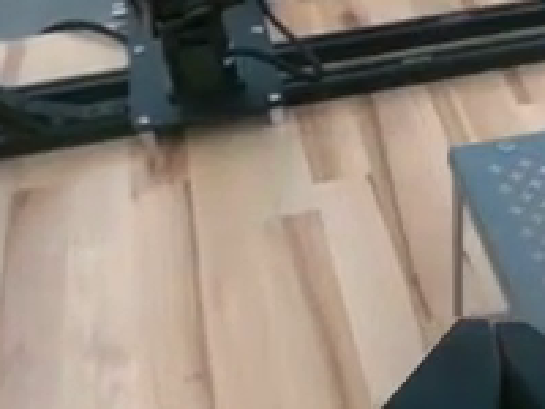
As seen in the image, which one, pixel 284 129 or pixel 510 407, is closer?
pixel 510 407

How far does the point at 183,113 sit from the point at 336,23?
0.198 m

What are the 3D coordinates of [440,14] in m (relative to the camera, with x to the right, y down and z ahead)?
(0.160, -0.180, 0.828)

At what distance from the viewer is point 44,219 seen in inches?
27.90

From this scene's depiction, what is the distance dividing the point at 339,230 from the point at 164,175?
157mm

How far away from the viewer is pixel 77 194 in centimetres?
72.5

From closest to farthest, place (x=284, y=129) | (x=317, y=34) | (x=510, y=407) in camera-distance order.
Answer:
(x=510, y=407)
(x=284, y=129)
(x=317, y=34)

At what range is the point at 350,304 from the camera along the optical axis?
603 millimetres

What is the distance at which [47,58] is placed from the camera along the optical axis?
871mm

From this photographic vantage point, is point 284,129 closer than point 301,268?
No

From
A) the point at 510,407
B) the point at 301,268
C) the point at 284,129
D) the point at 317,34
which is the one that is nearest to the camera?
the point at 510,407

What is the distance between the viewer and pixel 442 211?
65.4cm

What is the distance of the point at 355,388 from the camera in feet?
1.810

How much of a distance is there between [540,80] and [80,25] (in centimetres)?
45.1

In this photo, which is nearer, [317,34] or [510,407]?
[510,407]

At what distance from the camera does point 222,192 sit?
2.310 ft

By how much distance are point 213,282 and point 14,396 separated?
0.144 m

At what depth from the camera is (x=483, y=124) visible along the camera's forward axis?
0.719 m

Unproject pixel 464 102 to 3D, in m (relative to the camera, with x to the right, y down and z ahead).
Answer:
(0.165, -0.088, 0.744)

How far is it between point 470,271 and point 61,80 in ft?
1.356

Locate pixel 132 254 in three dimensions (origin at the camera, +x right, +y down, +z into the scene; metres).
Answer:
(-0.098, 0.037, 0.667)

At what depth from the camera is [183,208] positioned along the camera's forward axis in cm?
69.7

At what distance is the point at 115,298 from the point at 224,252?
8.1 centimetres
